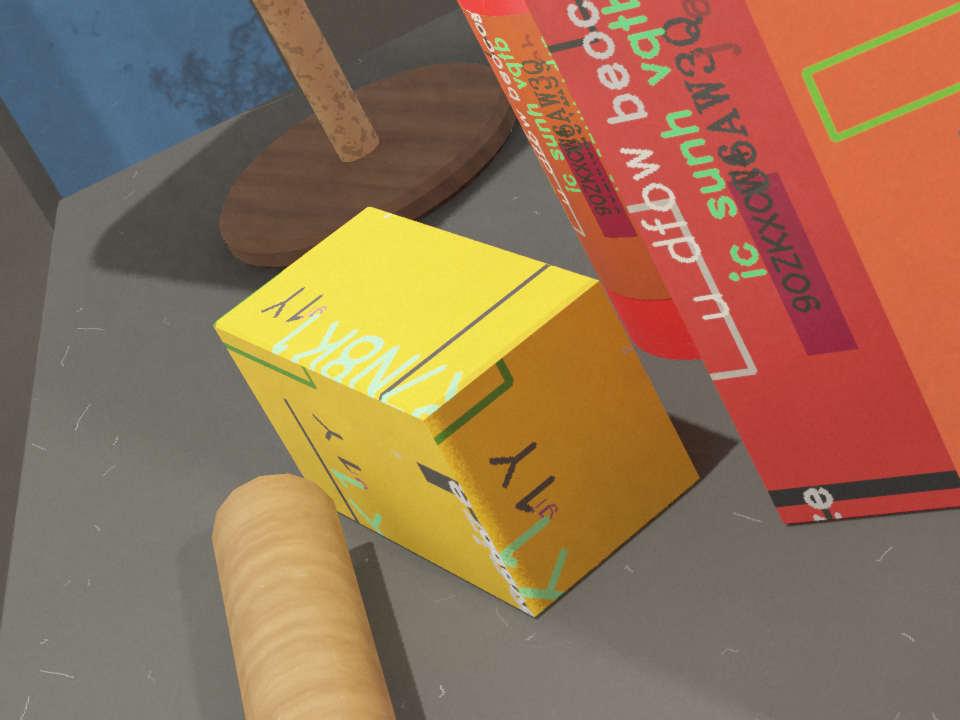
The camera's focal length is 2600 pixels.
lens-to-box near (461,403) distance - 443 mm
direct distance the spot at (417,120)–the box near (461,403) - 218 mm
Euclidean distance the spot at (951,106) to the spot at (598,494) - 183 mm
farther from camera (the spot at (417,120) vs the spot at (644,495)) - the spot at (417,120)
